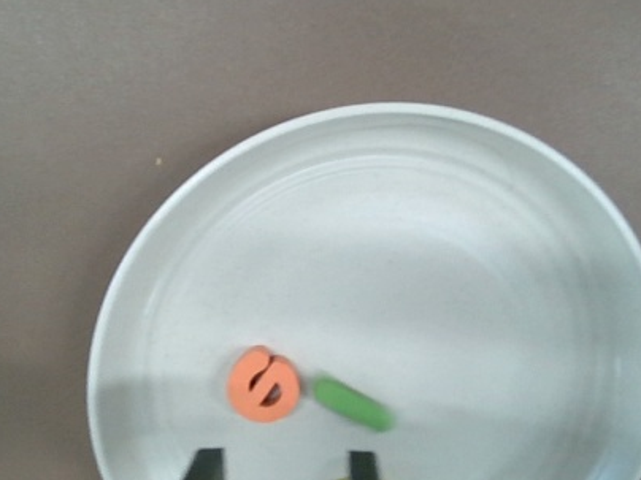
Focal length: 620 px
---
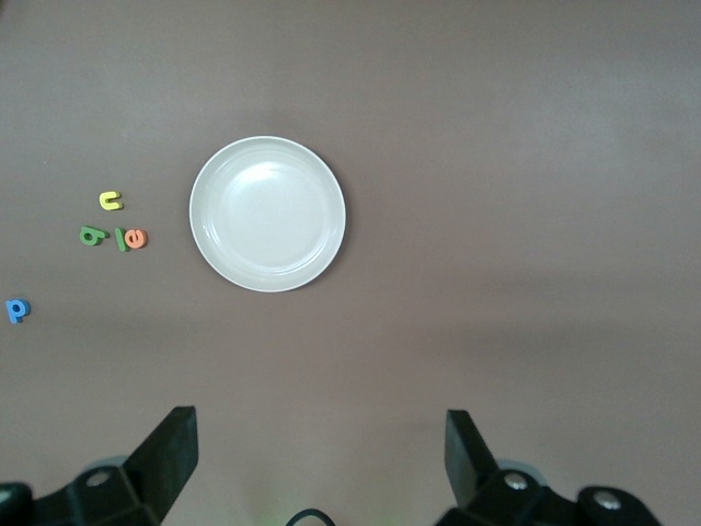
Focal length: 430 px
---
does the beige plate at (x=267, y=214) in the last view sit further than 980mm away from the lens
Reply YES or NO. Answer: NO
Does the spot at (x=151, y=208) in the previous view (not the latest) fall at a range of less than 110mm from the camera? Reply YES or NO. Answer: NO
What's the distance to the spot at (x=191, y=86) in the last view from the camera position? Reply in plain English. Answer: The camera is separated from the spot at (x=191, y=86) in the last view by 532mm.
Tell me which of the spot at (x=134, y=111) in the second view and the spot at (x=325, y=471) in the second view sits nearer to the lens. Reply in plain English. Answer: The spot at (x=134, y=111) in the second view and the spot at (x=325, y=471) in the second view differ in depth, and the closer of them is the spot at (x=134, y=111) in the second view.
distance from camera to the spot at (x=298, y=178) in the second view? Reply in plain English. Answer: The camera is separated from the spot at (x=298, y=178) in the second view by 548mm.
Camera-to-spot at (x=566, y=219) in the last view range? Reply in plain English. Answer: From the lens, the spot at (x=566, y=219) in the last view is about 557mm away.
